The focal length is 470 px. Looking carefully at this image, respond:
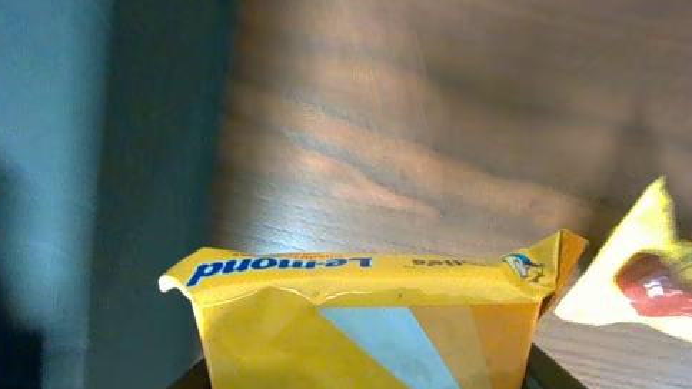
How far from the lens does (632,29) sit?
16.7cm

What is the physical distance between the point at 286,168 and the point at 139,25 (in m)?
0.076

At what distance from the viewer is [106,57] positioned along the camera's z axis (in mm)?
179

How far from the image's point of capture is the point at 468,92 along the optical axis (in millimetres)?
174

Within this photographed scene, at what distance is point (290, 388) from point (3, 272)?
18.0 centimetres

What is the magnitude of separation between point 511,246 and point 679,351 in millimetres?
87

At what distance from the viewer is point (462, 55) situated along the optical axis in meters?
0.172

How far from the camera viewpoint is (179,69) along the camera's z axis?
0.584ft

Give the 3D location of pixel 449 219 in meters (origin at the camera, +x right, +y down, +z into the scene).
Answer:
(0.041, 0.010, 0.182)

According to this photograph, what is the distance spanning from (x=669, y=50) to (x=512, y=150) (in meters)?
0.069

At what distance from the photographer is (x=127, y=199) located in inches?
7.36

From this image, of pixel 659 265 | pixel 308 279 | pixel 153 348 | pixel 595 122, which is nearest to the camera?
pixel 308 279

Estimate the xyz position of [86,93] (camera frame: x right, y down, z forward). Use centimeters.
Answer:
(-9.9, -3.8, 18.1)

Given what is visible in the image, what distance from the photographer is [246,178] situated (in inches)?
7.25

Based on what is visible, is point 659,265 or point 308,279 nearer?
point 308,279

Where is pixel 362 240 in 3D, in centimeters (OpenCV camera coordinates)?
(0.7, 1.9, 18.6)

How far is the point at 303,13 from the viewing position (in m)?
0.173

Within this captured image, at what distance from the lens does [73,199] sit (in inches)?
7.39

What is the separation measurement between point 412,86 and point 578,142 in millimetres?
68

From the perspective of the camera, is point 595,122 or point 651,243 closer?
point 651,243

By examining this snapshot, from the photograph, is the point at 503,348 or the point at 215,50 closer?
the point at 503,348

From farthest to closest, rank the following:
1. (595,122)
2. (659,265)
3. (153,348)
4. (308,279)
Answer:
(153,348), (595,122), (659,265), (308,279)
